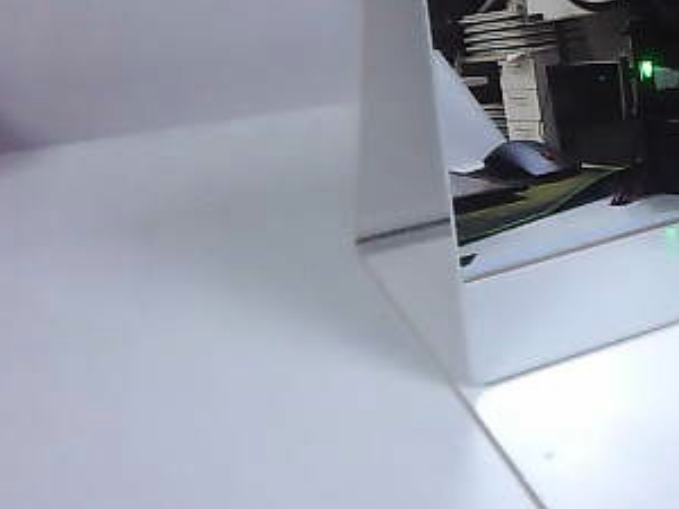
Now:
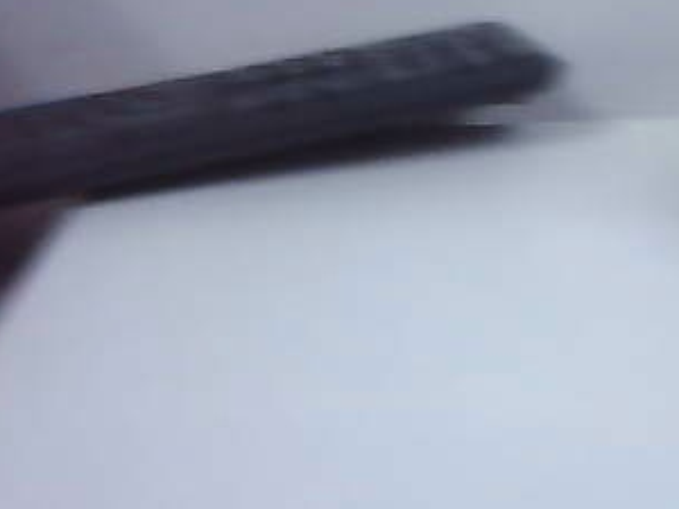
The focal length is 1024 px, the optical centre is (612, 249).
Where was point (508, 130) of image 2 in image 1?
out of view
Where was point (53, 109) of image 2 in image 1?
out of view
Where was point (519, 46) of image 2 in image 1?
out of view
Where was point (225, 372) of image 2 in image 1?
out of view
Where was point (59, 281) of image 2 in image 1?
out of view
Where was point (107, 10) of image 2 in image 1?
out of view
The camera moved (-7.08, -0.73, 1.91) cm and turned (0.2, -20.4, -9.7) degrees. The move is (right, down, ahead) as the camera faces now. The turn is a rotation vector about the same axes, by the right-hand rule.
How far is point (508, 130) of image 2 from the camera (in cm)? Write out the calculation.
Same point in image 1: out of view, so can't triangulate
Depth by eye ≈ 50.8 cm
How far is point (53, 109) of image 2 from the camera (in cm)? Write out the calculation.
Same point in image 1: out of view, so can't triangulate
Depth by eye ≈ 47.4 cm
